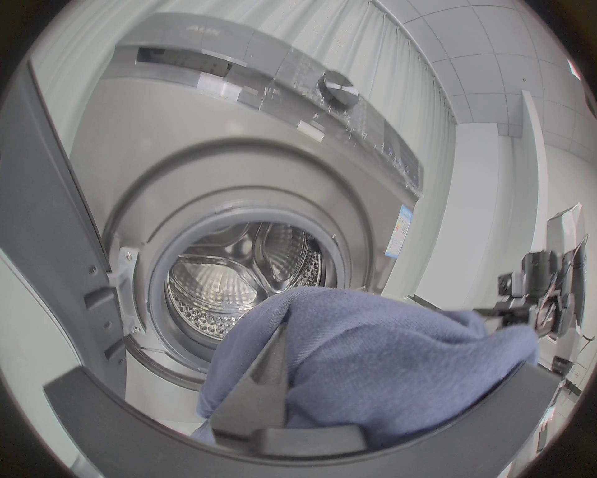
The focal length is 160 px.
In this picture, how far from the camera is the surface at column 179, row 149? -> 127 millimetres.
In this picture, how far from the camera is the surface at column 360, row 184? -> 232 millimetres.
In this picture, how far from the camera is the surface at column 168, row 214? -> 146 millimetres.
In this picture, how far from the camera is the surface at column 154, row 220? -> 140 millimetres.
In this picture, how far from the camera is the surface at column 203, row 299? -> 428 millimetres.
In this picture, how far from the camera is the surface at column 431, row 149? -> 1241 millimetres.
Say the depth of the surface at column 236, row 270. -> 501 millimetres.
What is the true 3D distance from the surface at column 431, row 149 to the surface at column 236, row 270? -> 2026 millimetres.
